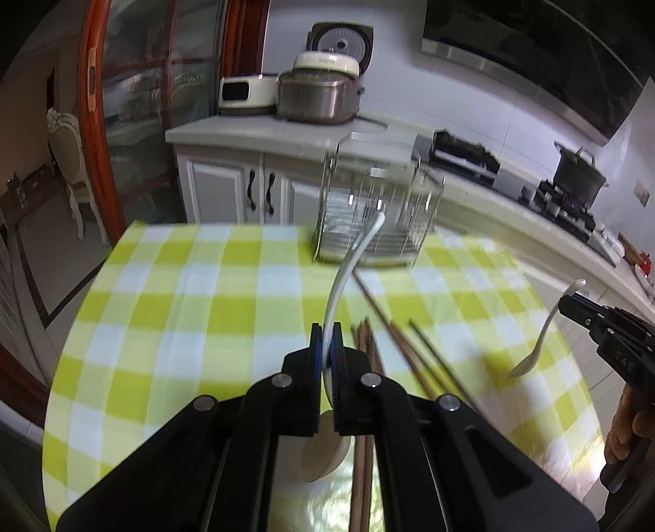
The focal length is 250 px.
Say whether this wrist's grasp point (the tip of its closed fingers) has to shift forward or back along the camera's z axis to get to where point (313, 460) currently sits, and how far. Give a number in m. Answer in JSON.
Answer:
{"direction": "back", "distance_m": 0.040}

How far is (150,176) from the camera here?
0.795 meters

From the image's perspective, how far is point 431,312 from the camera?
32.7cm

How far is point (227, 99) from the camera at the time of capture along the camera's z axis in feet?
2.394

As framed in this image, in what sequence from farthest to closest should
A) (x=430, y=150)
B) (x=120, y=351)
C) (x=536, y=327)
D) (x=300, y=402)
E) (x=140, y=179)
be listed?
(x=140, y=179), (x=430, y=150), (x=536, y=327), (x=120, y=351), (x=300, y=402)

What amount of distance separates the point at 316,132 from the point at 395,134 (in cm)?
32.2

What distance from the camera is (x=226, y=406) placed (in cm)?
6.6

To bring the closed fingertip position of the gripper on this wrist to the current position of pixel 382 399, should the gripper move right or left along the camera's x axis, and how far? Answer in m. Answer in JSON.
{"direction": "right", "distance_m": 0.017}

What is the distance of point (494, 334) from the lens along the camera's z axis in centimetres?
30.9

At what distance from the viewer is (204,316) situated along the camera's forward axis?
0.275 m

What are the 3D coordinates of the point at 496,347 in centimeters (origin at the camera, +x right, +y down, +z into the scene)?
(24.3, 11.2, 29.0)

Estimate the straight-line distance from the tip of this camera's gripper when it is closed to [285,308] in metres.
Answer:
0.179

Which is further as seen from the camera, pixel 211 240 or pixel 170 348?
pixel 211 240

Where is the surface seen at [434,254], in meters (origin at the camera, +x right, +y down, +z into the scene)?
(0.198, -0.028, 0.434)

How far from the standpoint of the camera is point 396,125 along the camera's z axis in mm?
922

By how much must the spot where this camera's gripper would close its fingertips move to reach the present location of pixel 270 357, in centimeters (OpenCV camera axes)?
(-5.9, 5.8, 12.2)

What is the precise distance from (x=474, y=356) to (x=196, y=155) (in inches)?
34.85

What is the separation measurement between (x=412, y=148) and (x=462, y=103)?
0.471 meters

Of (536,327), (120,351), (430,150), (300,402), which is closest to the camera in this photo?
(300,402)

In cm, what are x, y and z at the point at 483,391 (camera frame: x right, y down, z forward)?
(19.2, 14.9, 24.0)

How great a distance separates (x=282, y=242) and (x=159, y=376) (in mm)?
268

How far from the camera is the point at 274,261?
362 millimetres

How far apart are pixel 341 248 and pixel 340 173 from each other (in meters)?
0.108

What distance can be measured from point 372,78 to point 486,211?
0.782 m

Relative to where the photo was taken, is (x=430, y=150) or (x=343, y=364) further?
(x=430, y=150)

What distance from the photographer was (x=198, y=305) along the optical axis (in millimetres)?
285
